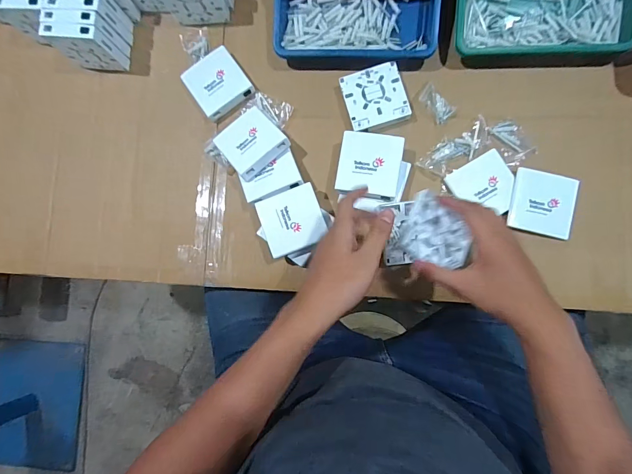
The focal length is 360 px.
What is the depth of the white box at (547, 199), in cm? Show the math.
Edges: (512, 197), (575, 210)
True span ~ 9.0 cm
Apparent span = sqrt((575 - 512)**2 + (210 - 197)**2) = 64 px
Distance = focal length * true span / apparent span = 360 * 9.0 / 64 = 50.6 cm
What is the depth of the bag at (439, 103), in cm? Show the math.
Edges: (422, 88), (451, 117)
True span ~ 6.1 cm
Apparent span = sqrt((451 - 422)**2 + (117 - 88)**2) = 41 px
Distance = focal length * true span / apparent span = 360 * 6.1 / 41 = 53.6 cm
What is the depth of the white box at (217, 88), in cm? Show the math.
Edges: (201, 59), (235, 107)
True span ~ 9.3 cm
Apparent span = sqrt((235 - 201)**2 + (107 - 59)**2) = 59 px
Distance = focal length * true span / apparent span = 360 * 9.3 / 59 = 56.7 cm
